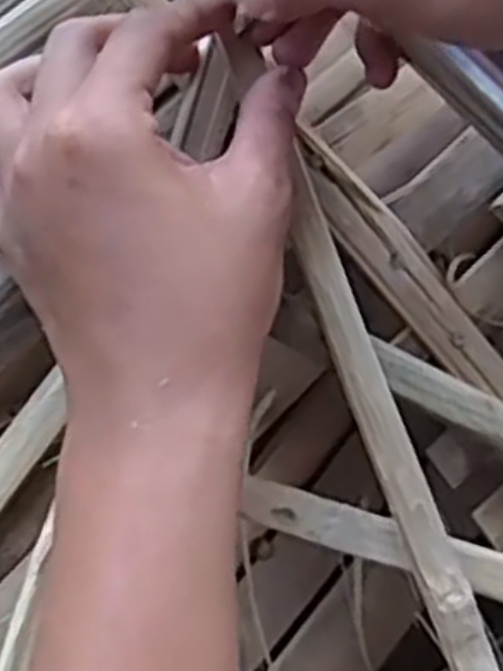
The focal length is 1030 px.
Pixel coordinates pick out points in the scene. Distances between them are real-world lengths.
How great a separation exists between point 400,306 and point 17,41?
166mm

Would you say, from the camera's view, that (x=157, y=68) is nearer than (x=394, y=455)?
Yes

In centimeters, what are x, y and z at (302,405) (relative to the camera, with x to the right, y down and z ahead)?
(1.9, 2.5, 39.4)

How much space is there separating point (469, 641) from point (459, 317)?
10.3cm

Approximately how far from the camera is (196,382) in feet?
0.901

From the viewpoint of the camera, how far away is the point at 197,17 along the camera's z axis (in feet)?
0.996

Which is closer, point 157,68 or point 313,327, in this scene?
point 157,68

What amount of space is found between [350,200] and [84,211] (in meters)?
0.112

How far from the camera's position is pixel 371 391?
33.2cm

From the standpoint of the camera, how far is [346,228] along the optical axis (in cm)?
35.3

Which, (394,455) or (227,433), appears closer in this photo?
(227,433)

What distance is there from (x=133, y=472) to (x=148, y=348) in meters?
0.032

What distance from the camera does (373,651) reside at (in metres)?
0.407

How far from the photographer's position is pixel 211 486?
0.274m

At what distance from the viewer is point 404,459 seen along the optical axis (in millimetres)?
333

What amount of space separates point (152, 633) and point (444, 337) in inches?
6.08

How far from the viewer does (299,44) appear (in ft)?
1.040

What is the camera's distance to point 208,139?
0.330m

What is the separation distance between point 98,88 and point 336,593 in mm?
226

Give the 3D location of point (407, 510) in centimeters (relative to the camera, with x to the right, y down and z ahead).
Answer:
(4.7, 5.3, 33.1)

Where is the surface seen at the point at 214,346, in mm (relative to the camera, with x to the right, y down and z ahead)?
(-10, 2, 278)
